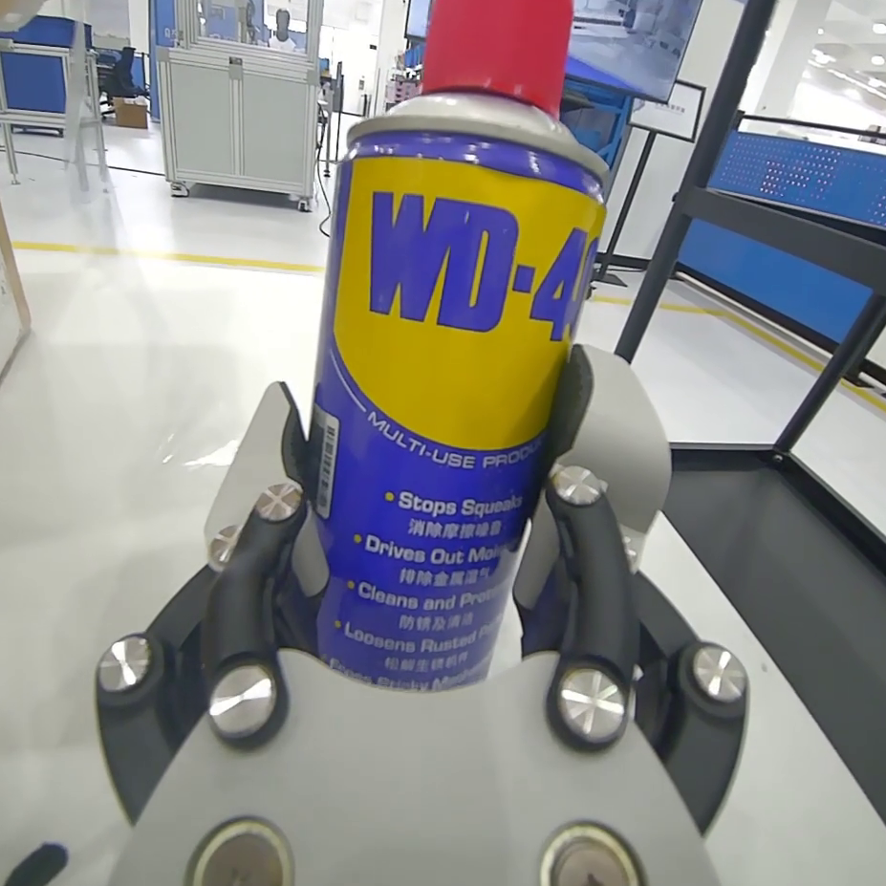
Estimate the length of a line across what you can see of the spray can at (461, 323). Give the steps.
Physical span ≈ 5.3 cm
Edge pixels: (325, 292), (568, 349)
Apparent span = √((568 - 325)² + (349 - 292)²) = 250 px
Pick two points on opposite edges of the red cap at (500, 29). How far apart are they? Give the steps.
Physical span ≈ 2.9 cm
Edge pixels: (430, 17), (568, 42)
Apparent span = √((568 - 430)² + (42 - 17)²) = 140 px
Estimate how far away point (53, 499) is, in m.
0.193
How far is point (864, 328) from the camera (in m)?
0.612
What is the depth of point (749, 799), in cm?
14.3
